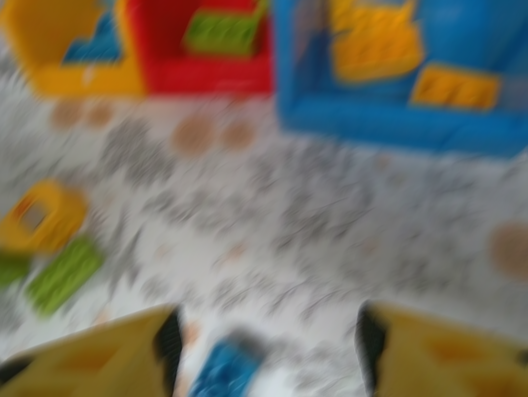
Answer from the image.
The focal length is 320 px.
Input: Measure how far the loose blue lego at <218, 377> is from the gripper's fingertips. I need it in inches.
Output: Roughly 5.5 in.
